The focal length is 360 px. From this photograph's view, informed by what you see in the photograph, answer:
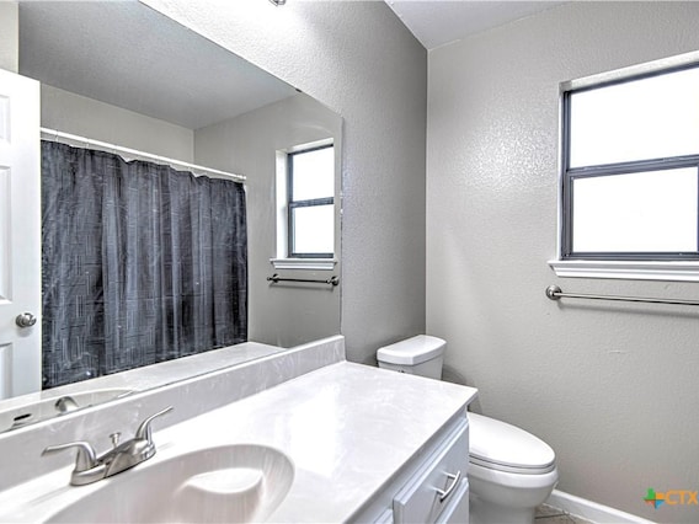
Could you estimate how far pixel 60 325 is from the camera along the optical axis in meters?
0.72

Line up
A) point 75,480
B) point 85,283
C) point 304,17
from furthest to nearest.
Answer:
point 304,17, point 85,283, point 75,480

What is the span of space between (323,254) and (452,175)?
41.1 inches

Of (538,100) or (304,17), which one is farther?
(538,100)

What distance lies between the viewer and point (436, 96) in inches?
82.4

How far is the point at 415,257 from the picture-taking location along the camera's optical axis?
6.59ft

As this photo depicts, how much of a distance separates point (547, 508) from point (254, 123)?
2.15 meters

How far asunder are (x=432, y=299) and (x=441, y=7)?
4.93 ft

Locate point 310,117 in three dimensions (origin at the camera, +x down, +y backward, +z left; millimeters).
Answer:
(-526, -1315, 140)

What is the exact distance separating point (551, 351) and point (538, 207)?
0.71 metres

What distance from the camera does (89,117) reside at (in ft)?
2.54

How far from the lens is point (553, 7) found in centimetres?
173

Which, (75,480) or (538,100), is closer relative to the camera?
(75,480)

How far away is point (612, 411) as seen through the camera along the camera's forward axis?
163 cm

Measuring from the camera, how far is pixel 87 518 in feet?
1.89

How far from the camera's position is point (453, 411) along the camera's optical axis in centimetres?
92

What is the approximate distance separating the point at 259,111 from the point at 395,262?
0.97 metres

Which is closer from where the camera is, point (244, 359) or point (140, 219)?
point (140, 219)

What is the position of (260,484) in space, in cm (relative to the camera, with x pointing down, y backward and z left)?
(43, -70, 17)

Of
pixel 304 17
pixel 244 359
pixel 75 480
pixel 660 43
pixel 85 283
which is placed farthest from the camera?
pixel 660 43

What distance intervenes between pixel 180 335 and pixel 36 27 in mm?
707

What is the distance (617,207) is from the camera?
1702 millimetres

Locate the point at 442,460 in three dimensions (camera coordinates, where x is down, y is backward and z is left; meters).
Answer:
(0.48, -0.86, -0.22)
